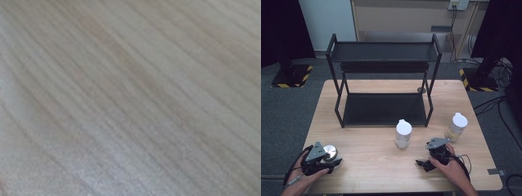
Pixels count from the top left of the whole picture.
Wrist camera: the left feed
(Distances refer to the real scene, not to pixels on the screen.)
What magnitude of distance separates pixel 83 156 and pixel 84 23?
63 mm

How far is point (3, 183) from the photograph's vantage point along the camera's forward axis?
0.445 ft

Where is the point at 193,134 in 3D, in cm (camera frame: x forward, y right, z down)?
(15.6, 2.2, 1.4)

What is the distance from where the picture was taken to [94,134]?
0.151m

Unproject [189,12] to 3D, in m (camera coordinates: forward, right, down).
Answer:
(0.190, 0.025, -0.037)

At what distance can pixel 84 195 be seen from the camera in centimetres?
13.7

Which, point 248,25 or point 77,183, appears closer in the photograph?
point 77,183

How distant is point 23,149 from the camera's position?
0.144 metres

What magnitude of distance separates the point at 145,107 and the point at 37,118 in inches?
1.62

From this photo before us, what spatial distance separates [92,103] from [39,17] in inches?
1.93

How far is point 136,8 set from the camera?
18.8 centimetres

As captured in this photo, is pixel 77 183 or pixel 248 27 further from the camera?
pixel 248 27

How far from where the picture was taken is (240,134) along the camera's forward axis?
0.521 feet

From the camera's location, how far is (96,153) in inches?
5.78

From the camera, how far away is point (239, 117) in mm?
163
